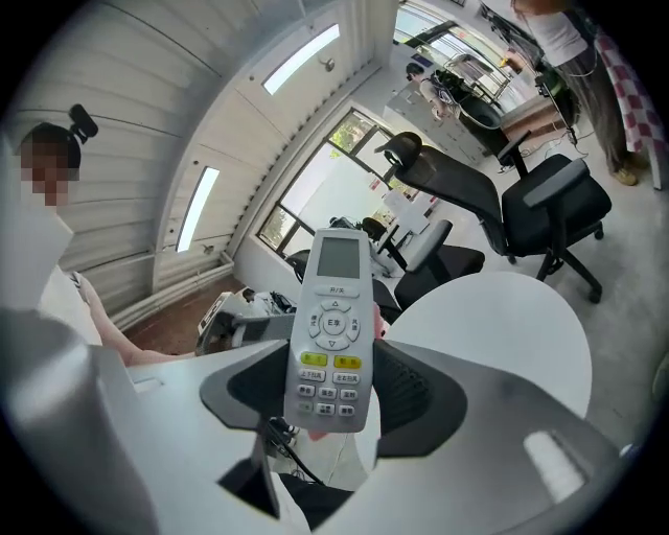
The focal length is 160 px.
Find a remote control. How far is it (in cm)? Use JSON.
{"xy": [328, 376], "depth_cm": 9.3}
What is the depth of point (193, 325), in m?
2.019
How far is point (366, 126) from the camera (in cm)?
256.3
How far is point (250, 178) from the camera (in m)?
2.408
